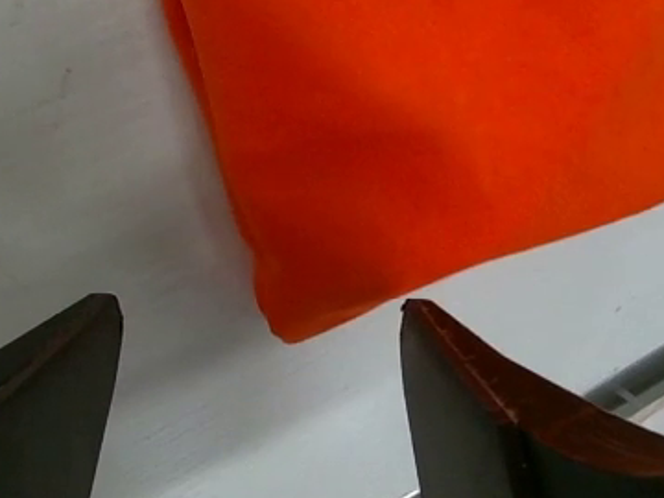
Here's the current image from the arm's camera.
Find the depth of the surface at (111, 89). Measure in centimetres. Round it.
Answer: I'd estimate 14 centimetres.
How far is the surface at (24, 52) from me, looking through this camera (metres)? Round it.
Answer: 0.13 metres or so.
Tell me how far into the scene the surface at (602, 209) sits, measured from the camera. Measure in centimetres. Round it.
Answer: Somewhere near 18 centimetres.
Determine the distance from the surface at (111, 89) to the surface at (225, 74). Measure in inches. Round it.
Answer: About 1 inch, straight-line.
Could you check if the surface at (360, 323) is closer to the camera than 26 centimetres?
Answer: yes
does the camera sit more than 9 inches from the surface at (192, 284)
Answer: no
